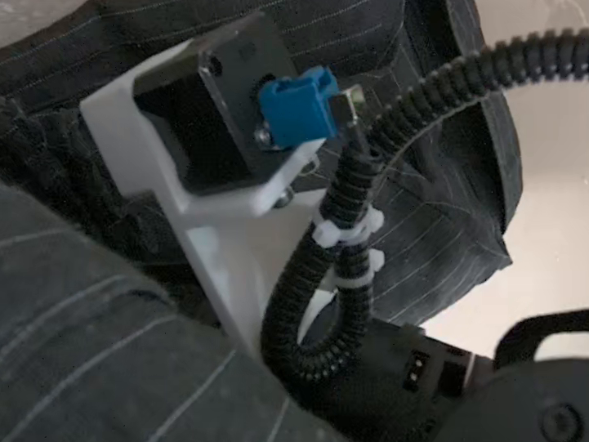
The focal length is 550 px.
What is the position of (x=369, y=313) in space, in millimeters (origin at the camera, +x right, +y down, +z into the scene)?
(22, 24, 154)

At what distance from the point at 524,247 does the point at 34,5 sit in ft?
0.958

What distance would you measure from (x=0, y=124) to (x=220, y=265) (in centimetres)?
10.4

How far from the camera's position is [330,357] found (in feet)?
0.515

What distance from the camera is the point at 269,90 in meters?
0.126

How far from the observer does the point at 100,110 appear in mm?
135

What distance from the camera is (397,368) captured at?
163 millimetres

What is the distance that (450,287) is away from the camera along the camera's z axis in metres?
0.304

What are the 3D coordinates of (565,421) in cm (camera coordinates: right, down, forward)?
(4.2, 2.9, 8.1)

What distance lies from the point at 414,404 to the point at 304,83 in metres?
0.090

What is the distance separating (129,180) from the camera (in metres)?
0.141

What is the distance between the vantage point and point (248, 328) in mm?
152

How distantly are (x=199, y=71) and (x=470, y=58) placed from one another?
0.182ft

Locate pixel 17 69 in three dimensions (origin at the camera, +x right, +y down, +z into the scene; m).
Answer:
(-0.099, -0.051, 0.209)

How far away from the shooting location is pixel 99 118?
0.137 meters

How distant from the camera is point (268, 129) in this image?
0.128 meters
